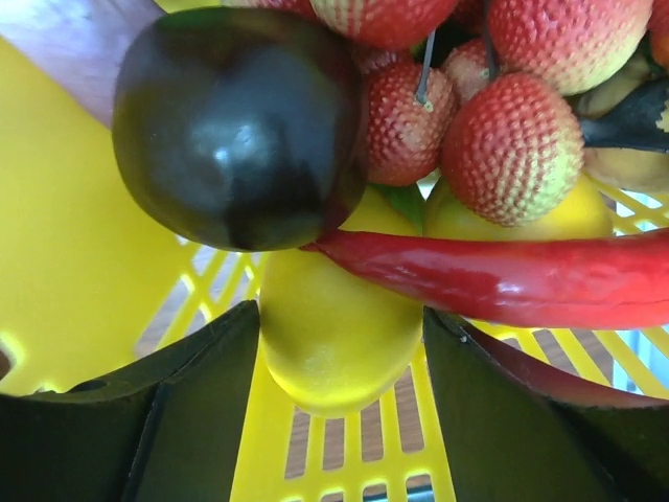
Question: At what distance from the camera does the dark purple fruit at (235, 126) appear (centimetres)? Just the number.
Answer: 7.8

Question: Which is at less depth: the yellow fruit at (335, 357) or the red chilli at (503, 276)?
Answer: red chilli

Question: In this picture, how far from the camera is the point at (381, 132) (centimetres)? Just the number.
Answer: 10.8

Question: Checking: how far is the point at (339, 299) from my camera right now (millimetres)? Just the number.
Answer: 121

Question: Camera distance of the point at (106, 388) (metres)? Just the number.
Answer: 0.070

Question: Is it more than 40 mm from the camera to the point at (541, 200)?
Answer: yep

